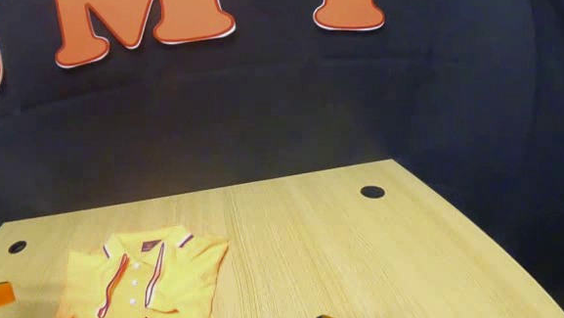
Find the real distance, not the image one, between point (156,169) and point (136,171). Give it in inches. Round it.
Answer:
Approximately 2 inches
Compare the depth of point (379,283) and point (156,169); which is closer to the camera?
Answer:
Point (379,283)
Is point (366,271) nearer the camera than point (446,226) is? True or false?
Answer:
True
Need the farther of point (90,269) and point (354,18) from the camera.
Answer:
Point (354,18)
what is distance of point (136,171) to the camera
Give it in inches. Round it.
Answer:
Approximately 26 inches
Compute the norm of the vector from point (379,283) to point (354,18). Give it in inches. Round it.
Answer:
Approximately 22 inches
